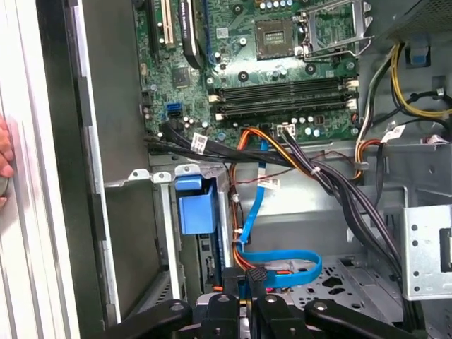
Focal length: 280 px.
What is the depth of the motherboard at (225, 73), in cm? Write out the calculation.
Actual span ≈ 24.7 cm
Endpoints: (140, 73), (357, 73)
Apparent span = 357 - 140 = 217 px
Distance from the camera = focal length · actual span / apparent span = 280 · 24.7 / 217 = 31.9 cm
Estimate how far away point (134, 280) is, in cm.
26.0
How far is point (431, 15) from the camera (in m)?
0.23
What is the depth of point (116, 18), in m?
0.27
